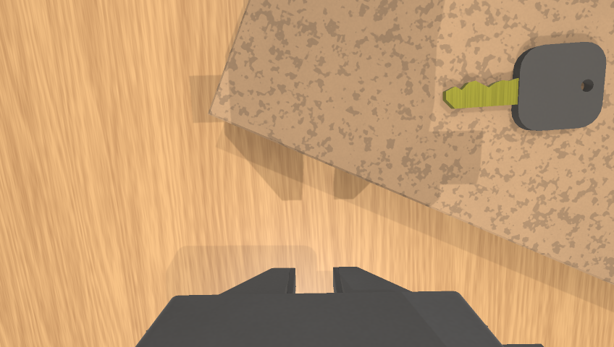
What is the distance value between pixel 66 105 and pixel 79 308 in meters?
0.096

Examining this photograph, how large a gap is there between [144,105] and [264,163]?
5.7 centimetres

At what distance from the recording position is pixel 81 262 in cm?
14.8

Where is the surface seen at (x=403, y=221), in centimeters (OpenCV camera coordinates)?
(4.4, 2.2, 14.3)

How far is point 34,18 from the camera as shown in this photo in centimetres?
13.0

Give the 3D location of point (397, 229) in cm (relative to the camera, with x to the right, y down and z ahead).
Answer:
(4.1, 2.6, 14.4)

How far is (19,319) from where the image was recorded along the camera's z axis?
0.505 ft

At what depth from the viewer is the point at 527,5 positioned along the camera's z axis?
102 mm

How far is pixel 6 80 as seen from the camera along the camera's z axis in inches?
5.29

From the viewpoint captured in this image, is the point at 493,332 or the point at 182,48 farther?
the point at 493,332

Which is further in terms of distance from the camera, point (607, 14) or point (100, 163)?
point (100, 163)

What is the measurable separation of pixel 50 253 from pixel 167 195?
0.064 meters

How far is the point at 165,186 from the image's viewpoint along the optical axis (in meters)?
0.142

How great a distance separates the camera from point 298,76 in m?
0.106

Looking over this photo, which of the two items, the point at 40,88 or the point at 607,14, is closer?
the point at 607,14

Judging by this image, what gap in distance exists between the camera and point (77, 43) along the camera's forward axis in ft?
0.431

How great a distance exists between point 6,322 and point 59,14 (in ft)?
0.484
